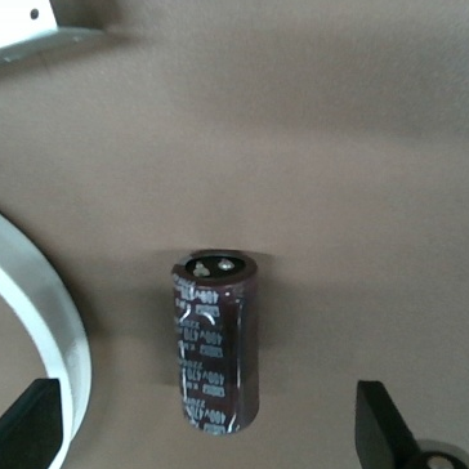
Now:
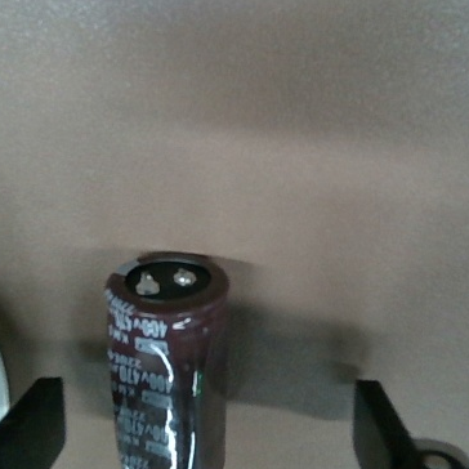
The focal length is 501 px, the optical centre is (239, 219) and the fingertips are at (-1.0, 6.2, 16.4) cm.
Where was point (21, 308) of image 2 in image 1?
[103, 298]
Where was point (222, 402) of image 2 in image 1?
[257, 357]
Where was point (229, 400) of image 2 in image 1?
[264, 354]
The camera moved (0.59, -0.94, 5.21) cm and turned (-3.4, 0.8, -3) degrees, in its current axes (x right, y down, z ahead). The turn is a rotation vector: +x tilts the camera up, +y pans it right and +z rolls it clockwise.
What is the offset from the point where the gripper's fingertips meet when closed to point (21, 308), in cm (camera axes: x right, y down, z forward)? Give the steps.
In image 1: (103, 298)
Lens distortion: small
Corrected for the turn = (103, 298) rotated by (3.4, -0.8, 3) degrees = (93, 261)
Parallax in x = 93 − 21 = 72 px
Pixels from centre = 93 − 239 = -146 px
Depth = (focal length × move right − pixels from centre × move ahead) ÷ parallax = (501 × 0.59 − (-146) × 5.21) ÷ 72 = (295.59 − (-760.66)) ÷ 72 = 1056.25 ÷ 72 = 14.7 cm
Right of the camera = (x − centre x) × depth ÷ focal length = (21 − 239) × 14.7 ÷ 501 = -6.4 cm
Down from the camera = (y − centre y) × depth ÷ focal length = (308 − 219) × 14.7 ÷ 501 = 2.6 cm
Offset = (right, down, depth) − fingertips = (-6.4, 2.6, 14.7) − (-1.0, 6.2, 16.4) = (-5.4, -3.6, -1.7) cm
Is that point where the fingertips would close? no
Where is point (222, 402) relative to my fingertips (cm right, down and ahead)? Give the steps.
In image 1: (257, 357)
Lens distortion: small
Corrected for the turn = (257, 357) rotated by (3.4, -0.8, 3) degrees = (243, 326)
Parallax in y = 326 − 402 = -76 px
Pixels from centre = 326 − 219 = 107 px
Depth = (focal length × move down − pixels from centre × move ahead) ÷ parallax = (501 × (-0.94) − 107 × 5.21) ÷ (-76) = (-470.94 − 557.47) ÷ (-76) = -1028.41 ÷ (-76) = 13.5 cm
Right of the camera = (x − centre x) × depth ÷ focal length = (222 − 239) × 13.5 ÷ 501 = -0.5 cm
Down from the camera = (y − centre y) × depth ÷ focal length = (402 − 219) × 13.5 ÷ 501 = 4.9 cm
Offset = (right, down, depth) − fingertips = (-0.5, 4.9, 13.5) − (-1.0, 6.2, 16.4) = (0.5, -1.3, -2.9) cm
Is that point where the fingertips would close? maybe
